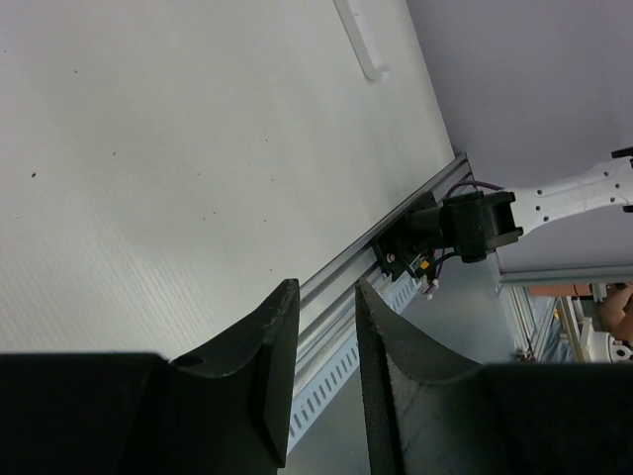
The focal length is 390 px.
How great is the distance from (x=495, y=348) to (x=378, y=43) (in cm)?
63.3

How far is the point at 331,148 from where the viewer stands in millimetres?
491

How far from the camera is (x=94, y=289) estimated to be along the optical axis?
0.275 metres

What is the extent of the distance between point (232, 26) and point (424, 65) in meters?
0.449

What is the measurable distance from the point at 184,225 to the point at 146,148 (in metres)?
0.069

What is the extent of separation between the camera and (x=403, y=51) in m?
0.666

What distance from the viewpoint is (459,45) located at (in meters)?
0.725

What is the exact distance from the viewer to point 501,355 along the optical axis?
0.822 metres

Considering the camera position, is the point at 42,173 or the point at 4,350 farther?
the point at 42,173

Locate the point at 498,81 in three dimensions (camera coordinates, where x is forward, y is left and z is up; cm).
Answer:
(71.5, -33.2, 29.2)

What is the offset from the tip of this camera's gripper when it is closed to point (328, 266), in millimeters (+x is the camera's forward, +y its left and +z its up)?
(314, -8, -15)

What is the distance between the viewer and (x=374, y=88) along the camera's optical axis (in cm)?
58.3

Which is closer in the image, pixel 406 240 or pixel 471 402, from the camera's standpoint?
pixel 471 402

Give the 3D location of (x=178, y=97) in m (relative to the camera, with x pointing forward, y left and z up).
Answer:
(0.342, 0.127, 0.125)

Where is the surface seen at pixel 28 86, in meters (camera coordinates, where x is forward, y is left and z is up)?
(0.260, 0.199, 0.103)

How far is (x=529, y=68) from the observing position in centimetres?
68.0

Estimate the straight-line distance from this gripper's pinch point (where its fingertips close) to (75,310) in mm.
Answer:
209

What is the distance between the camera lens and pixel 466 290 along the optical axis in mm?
731

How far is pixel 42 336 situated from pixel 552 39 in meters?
0.802

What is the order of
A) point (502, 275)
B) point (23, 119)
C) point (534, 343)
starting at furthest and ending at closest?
point (534, 343) → point (502, 275) → point (23, 119)

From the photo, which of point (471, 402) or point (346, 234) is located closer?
point (471, 402)

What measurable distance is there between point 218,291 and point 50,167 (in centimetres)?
15.9

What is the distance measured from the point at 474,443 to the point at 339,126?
19.79 inches

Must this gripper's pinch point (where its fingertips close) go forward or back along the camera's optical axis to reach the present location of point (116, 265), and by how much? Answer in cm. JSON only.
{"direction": "forward", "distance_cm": 13.9}

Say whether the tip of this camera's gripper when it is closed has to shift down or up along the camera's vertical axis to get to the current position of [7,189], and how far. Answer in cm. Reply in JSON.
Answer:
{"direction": "up", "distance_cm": 5.0}

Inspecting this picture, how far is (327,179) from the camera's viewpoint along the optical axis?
480 millimetres

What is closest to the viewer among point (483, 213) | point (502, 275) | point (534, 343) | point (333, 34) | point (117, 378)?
point (117, 378)
